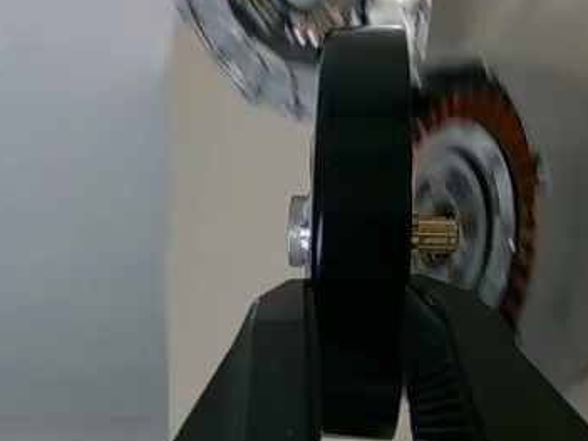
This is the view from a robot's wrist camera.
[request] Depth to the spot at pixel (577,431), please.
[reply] Maybe 67 mm.
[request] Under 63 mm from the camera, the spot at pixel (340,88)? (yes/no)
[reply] no
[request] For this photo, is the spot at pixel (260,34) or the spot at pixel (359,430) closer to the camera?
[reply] The spot at pixel (359,430) is closer.
